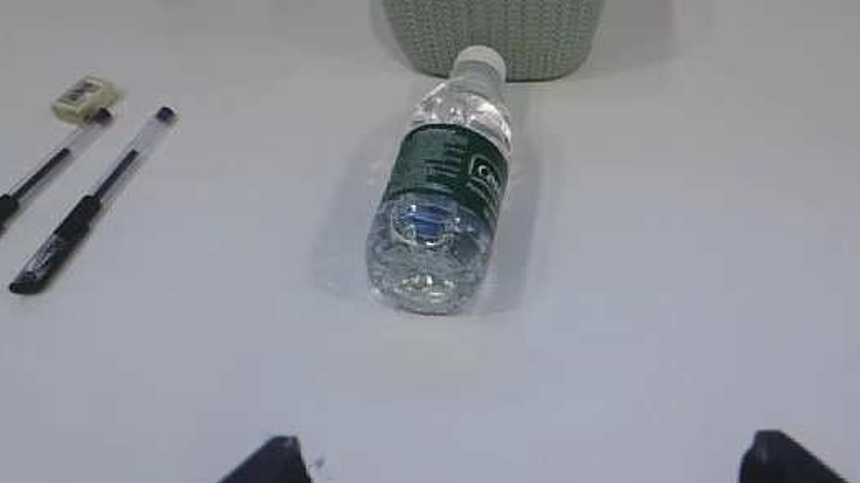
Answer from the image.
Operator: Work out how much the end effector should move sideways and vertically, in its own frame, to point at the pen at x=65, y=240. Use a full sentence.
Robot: The gripper should go 238 mm to the left and 84 mm down.
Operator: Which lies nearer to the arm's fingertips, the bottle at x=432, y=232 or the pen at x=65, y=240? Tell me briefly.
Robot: Should be the bottle.
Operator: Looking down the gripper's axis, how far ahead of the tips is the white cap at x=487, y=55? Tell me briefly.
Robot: Around 401 mm to go.
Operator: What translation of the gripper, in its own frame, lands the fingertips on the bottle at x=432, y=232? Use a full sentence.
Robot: You'd move 37 mm to the left, 60 mm down and 259 mm forward.
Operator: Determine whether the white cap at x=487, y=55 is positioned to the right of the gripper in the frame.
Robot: No.
